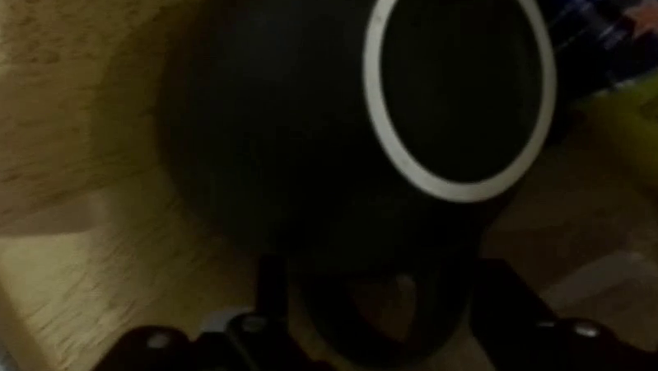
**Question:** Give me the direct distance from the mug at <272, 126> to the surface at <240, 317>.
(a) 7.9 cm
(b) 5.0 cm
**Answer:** (b)

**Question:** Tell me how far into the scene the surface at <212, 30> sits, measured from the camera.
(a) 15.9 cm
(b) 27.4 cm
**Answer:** (a)

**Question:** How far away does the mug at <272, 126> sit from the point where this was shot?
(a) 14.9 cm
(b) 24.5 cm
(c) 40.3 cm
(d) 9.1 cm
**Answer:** (a)

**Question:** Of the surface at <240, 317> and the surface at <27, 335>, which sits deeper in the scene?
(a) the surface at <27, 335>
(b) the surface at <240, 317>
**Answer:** (a)

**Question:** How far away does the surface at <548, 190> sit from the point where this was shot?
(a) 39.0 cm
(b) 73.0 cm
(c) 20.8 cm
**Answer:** (c)

